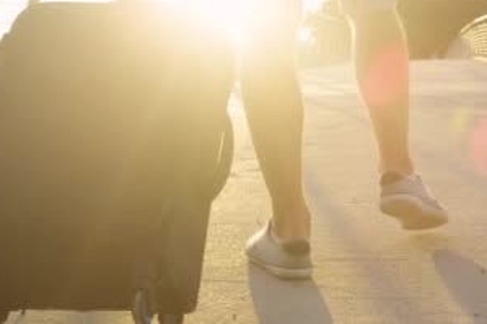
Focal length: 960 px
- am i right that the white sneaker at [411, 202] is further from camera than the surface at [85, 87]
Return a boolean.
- True
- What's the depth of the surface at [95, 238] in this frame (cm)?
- 157.7 centimeters
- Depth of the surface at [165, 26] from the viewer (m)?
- 1.679 meters
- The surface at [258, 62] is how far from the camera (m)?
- 2.156 meters
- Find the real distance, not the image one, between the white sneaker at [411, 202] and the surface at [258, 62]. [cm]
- 48.0 centimeters
